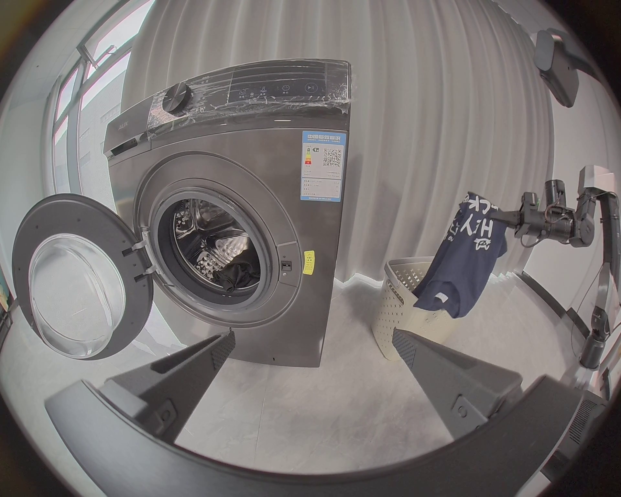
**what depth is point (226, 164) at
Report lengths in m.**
About 0.247 m from the camera.

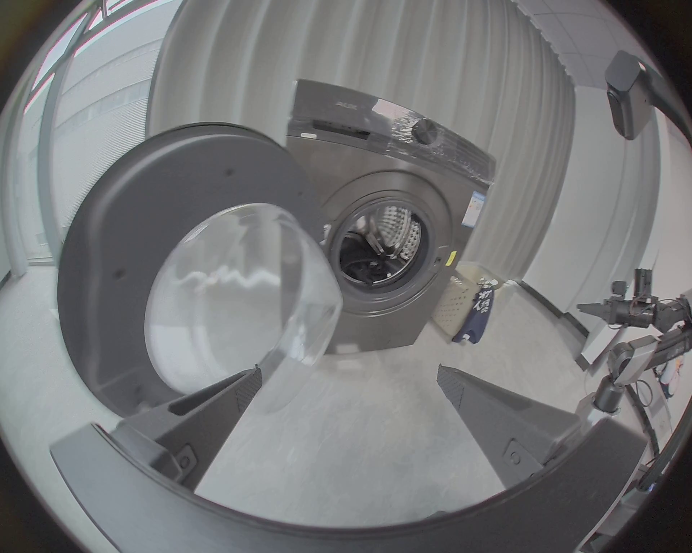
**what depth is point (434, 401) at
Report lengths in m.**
About 0.603 m from the camera.

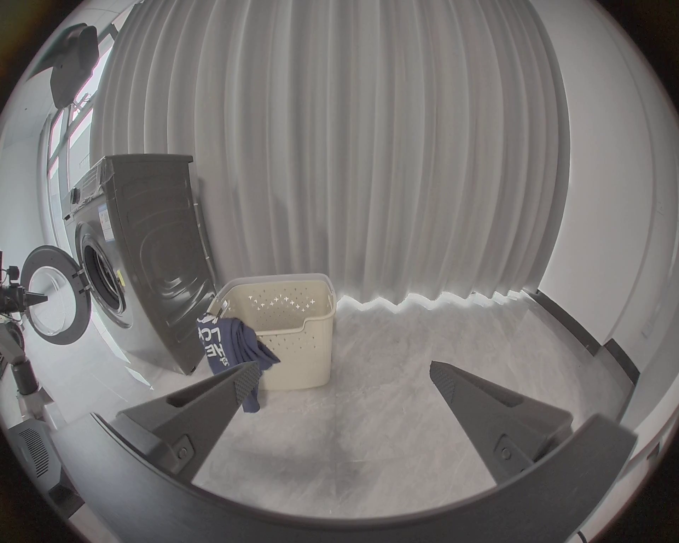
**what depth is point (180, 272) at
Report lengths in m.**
About 0.573 m from the camera.

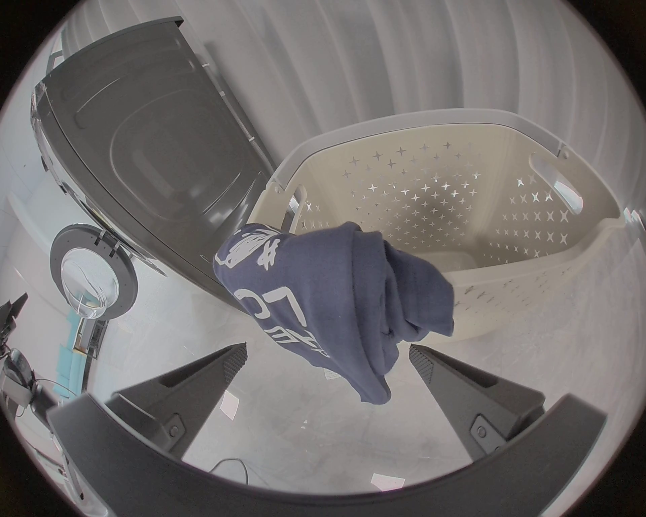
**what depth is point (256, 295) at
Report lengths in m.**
About 0.107 m from the camera.

